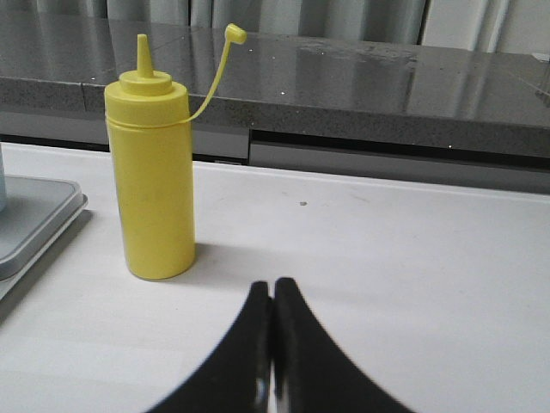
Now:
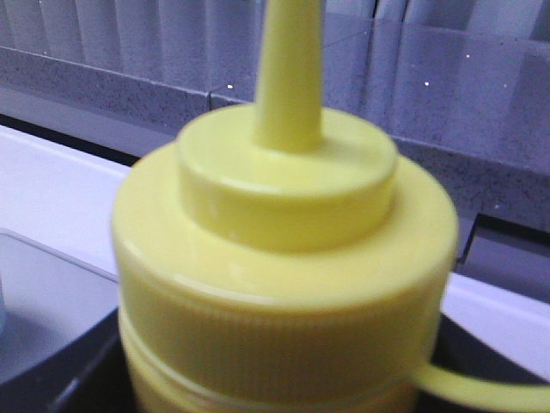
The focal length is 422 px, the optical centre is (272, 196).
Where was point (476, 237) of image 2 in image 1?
[252, 144]
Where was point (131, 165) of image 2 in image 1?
[24, 144]
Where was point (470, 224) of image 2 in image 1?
[248, 137]
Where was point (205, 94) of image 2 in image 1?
[79, 84]
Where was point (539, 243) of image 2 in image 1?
[280, 142]
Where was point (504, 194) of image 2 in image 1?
[255, 117]
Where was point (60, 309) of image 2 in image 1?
[31, 194]
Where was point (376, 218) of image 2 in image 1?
[160, 83]
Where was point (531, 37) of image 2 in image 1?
[298, 35]
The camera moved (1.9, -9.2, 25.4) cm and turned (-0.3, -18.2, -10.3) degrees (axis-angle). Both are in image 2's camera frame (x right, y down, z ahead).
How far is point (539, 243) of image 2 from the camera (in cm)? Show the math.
Same point in image 1: (280, 142)
Lens distortion: small
Without the rotation = (280, 142) rotated by (0.3, 18.2, 10.3) degrees = (430, 151)
Parallax in x = 430 - 539 = -109 px
Pixels from centre = 430 - 272 = 158 px
Depth = (focal length · move right - pixels from centre · move ahead) / parallax = (422 · 1.9 - 158 · 25.4) / (-109) = (801.8 - 4013.2) / (-109) = -3211.4 / (-109) = 29.5 cm
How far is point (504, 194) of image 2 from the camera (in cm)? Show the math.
Same point in image 1: (255, 117)
Lens distortion: small
Without the rotation = (255, 117) rotated by (0.3, 18.2, 10.3) degrees = (407, 122)
Parallax in x = 407 - 504 = -97 px
Pixels from centre = 407 - 272 = 135 px
Depth = (focal length · move right - pixels from centre · move ahead) / parallax = (422 · 1.9 - 135 · 25.4) / (-97) = (801.8 - 3429) / (-97) = -2627.2 / (-97) = 27.1 cm
